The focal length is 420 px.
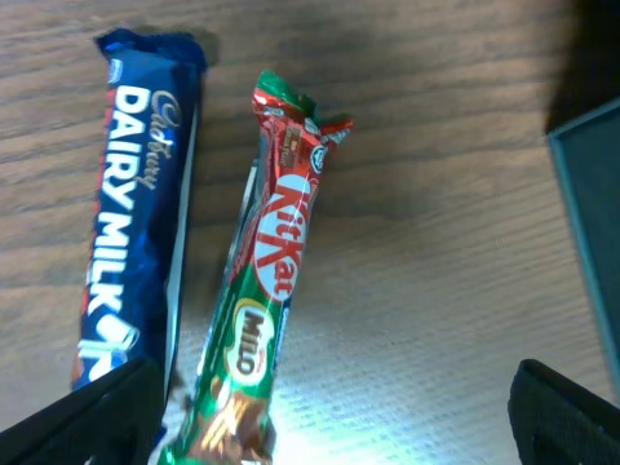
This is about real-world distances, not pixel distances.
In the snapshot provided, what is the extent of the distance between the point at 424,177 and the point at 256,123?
0.070 meters

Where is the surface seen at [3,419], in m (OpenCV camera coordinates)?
(-0.113, 0.069, 0.160)

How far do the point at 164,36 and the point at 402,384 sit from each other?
156 millimetres

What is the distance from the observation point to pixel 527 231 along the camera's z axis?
0.167m

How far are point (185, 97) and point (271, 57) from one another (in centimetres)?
4.1

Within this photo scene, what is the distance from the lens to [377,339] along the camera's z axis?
16.4 cm

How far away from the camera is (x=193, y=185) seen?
0.163 meters

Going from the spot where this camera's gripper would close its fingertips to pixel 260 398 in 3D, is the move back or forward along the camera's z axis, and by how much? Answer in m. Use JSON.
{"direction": "forward", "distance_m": 0.044}

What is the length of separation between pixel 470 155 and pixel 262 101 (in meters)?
0.086

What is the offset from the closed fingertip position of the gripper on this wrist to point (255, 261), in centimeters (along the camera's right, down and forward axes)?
(-2.1, -2.5, 4.0)

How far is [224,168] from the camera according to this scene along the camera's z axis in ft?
0.540

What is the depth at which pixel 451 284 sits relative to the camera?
0.543 feet

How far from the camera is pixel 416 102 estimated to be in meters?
0.168

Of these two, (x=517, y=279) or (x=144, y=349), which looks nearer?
(x=144, y=349)

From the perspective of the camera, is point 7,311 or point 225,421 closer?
point 225,421

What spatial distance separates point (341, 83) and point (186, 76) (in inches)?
2.33

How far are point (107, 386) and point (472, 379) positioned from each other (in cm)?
13.7

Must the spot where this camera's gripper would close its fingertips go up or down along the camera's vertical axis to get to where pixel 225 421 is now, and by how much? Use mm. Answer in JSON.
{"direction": "down", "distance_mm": 27}

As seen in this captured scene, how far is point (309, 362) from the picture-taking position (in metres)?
0.163

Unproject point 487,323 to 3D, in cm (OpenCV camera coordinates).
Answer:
(7.2, 3.7, 16.6)

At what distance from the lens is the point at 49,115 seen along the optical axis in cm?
16.4

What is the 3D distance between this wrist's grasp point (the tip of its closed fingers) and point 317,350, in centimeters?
6.9

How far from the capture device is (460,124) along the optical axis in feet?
0.551

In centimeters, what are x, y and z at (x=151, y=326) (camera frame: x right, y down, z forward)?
(-5.2, 3.1, 14.2)

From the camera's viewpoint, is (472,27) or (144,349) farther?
(472,27)
